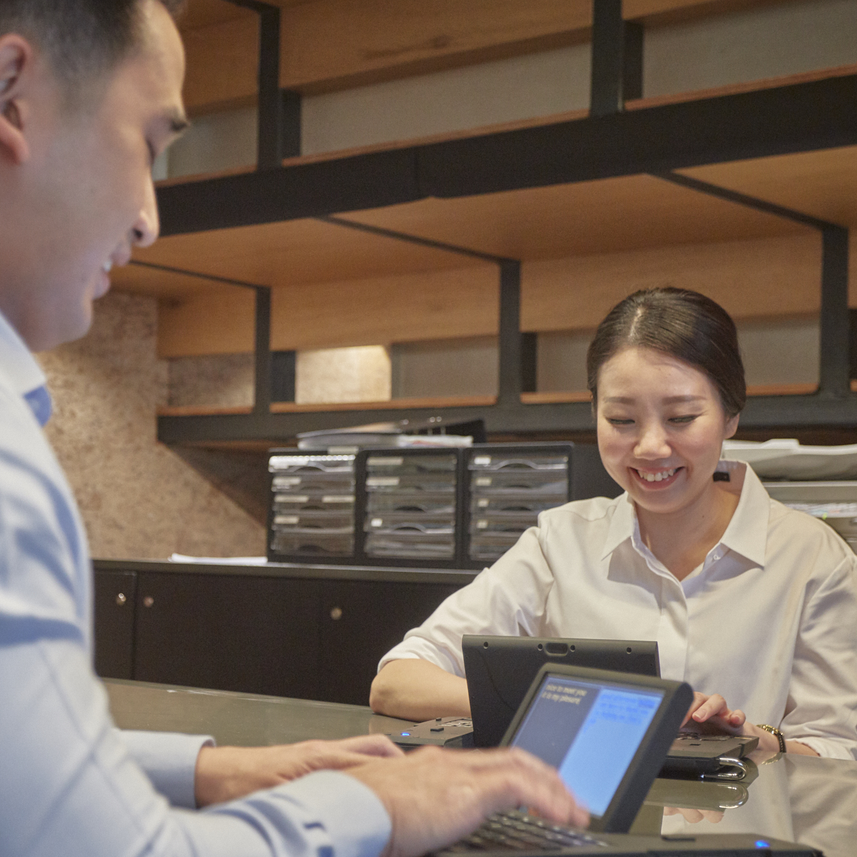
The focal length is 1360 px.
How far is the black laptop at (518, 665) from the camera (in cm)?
126.8
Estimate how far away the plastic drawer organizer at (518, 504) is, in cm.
312.9
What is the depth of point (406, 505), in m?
3.346
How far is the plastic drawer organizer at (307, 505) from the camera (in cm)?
357.8
